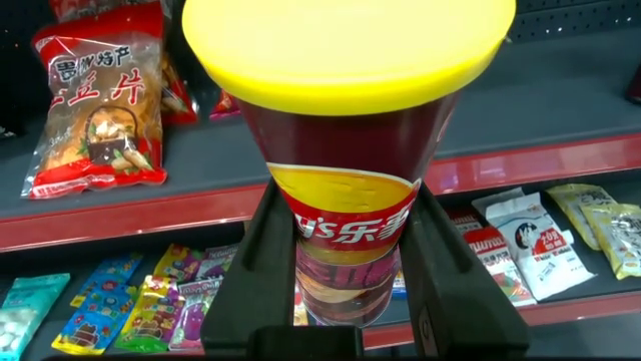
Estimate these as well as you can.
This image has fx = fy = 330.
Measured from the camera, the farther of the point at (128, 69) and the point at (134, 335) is the point at (134, 335).
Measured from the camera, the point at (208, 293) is 0.700 m away.
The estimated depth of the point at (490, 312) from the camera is 0.068 m.
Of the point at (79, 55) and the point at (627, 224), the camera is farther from the point at (627, 224).
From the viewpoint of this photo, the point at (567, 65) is 0.499 m away.
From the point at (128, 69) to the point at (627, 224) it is 1.033 m.
